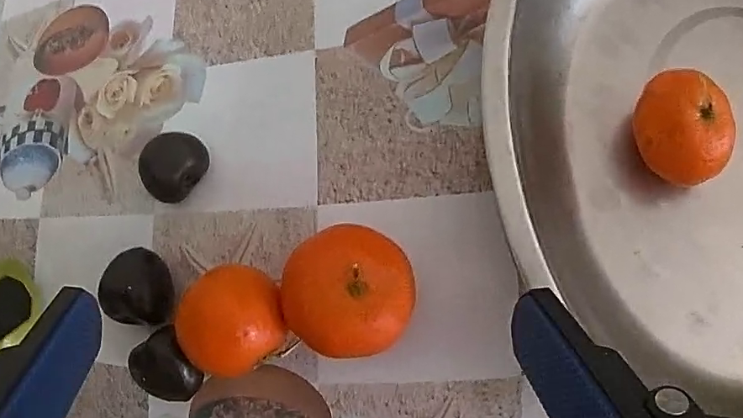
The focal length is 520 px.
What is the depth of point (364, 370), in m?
0.158
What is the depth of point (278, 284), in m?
0.163
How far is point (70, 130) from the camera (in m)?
0.227
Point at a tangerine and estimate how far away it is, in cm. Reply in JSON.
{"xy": [349, 285], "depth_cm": 13.5}
